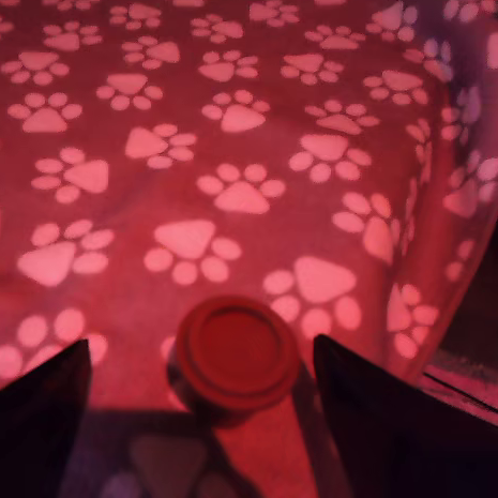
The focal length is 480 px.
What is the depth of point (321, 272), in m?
0.166
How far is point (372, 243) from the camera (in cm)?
17.4
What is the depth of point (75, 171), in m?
0.196
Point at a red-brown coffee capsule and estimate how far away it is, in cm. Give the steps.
Position in the image: (235, 352)
Edge pixels: (188, 312), (273, 406)
Apparent size = sqrt((273 - 188)**2 + (406 - 312)**2) = 127 px
Physical size ~ 3.0 cm
Distance = focal length * physical size / apparent size = 480 * 3.0 / 127 = 11.3 cm
